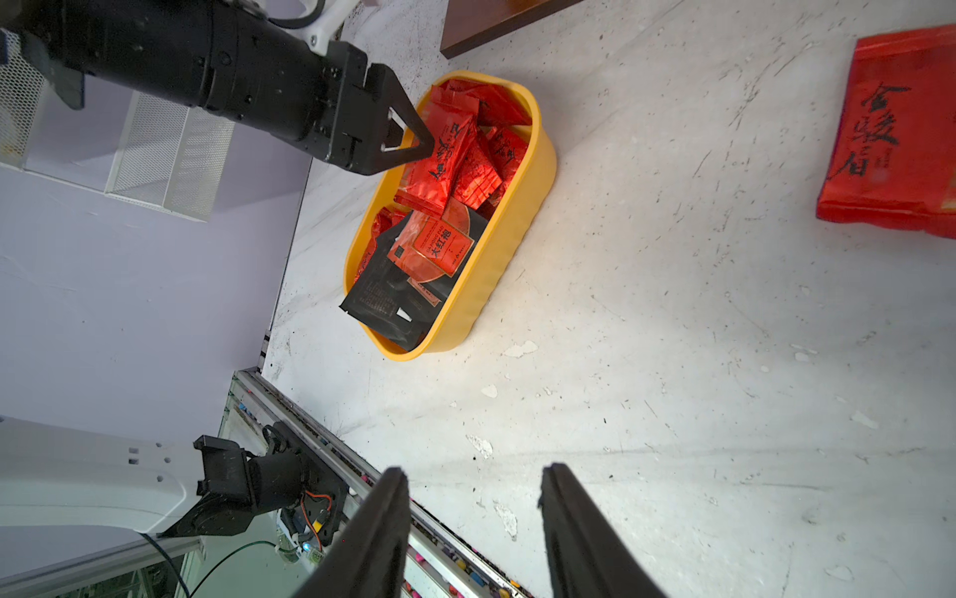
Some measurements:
Along the gripper's pointing axis, does a displacement of 10 centimeters leave the fingertips short of the plane level with the red sachet near (x=499, y=113)?
yes
Express, in the camera's frame, the shift needed to bring the yellow storage box near (x=529, y=188) to the location of the red sachet near (x=499, y=113): left/right, up/down, forward/back.
left: 2.1 centimeters, up: 7.4 centimeters, forward: 3.7 centimeters
